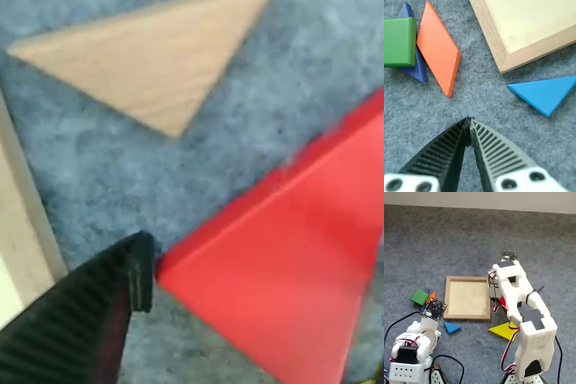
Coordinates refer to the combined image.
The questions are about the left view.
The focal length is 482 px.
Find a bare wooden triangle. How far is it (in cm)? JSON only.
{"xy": [154, 62], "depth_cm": 8.4}
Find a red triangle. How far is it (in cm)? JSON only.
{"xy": [298, 256], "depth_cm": 10.6}
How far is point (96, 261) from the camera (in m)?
0.101
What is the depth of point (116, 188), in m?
0.107
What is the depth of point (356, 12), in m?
0.088
